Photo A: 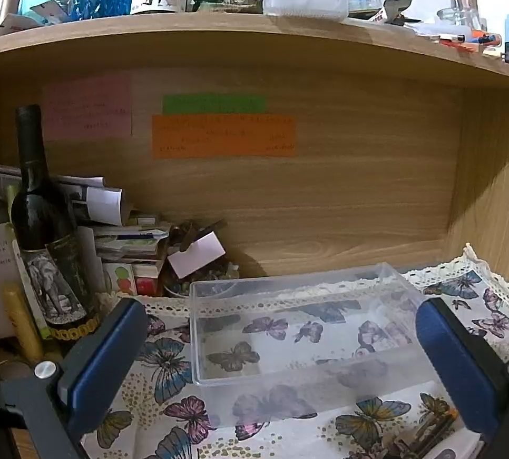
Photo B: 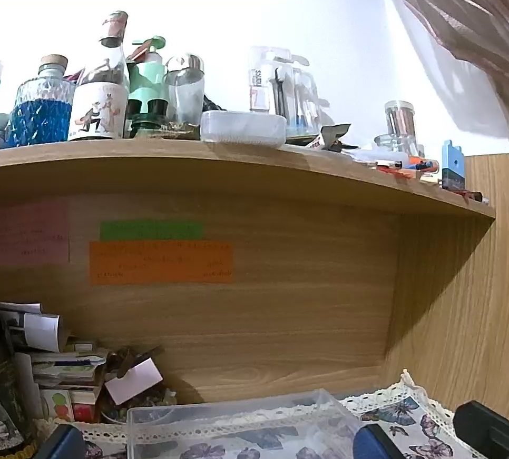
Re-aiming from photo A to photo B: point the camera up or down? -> up
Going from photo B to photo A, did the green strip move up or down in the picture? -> up
